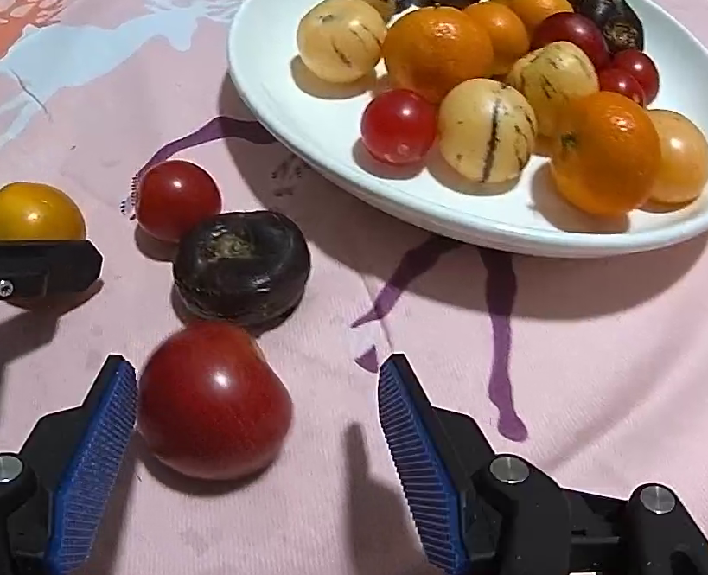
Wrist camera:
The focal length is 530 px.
* **pixel (x=149, y=267) depth from viewpoint:** 18.0 cm
* **pixel (x=453, y=216) depth from viewpoint:** 15.3 cm
* **the large red tomato located at (x=213, y=401) depth from viewpoint:** 11.9 cm
* **pixel (x=270, y=442) depth from viewpoint:** 12.7 cm
* **pixel (x=121, y=371) depth from viewpoint:** 10.8 cm
